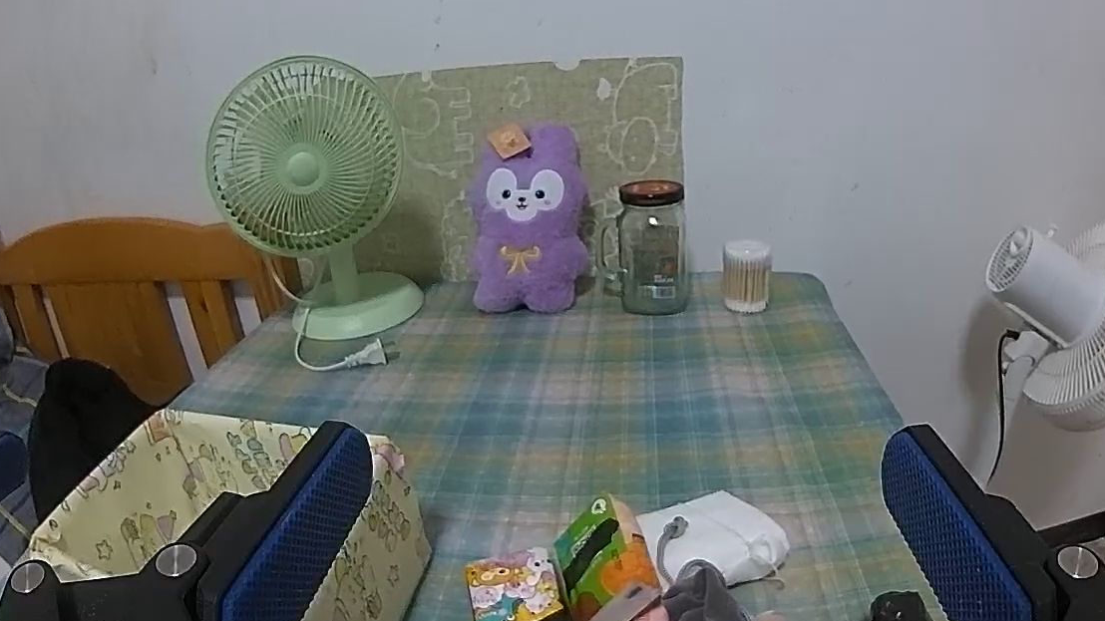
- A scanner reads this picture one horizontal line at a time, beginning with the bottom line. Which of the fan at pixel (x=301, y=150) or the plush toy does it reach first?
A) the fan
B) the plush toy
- B
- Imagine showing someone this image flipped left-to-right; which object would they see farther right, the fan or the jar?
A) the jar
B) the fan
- B
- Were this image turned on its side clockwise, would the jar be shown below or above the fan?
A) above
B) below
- B
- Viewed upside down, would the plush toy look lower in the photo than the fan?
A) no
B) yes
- A
